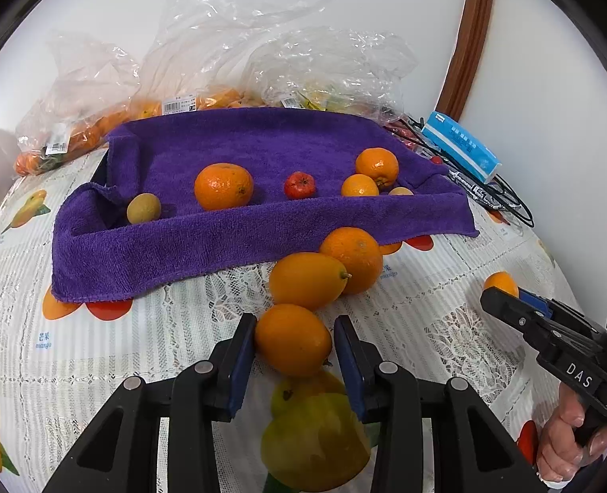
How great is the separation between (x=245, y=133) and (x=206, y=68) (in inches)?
4.61

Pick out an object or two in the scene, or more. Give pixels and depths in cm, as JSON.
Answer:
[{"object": "purple towel tray", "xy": [173, 246], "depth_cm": 11.7}, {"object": "red fruit", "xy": [299, 184], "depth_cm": 18.4}]

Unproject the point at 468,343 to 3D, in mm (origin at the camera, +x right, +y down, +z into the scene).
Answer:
(121, 68, 137)

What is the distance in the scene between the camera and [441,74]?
1.552ft

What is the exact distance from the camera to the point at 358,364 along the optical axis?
0.252 ft

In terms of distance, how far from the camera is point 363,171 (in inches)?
8.78

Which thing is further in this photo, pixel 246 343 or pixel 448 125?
pixel 448 125

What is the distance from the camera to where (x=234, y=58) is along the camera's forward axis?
0.831 ft

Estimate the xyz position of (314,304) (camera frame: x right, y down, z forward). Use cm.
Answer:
(0.6, 2.8, 11.7)

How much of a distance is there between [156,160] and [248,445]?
25.9cm

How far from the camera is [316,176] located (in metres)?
0.23

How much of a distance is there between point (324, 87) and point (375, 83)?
0.244ft

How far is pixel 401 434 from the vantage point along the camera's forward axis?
1.78 inches

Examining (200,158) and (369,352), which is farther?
(200,158)

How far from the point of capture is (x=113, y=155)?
162mm

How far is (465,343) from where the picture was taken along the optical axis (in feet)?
0.45

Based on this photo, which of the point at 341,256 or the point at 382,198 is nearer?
the point at 341,256

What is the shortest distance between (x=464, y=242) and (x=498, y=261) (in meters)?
0.06
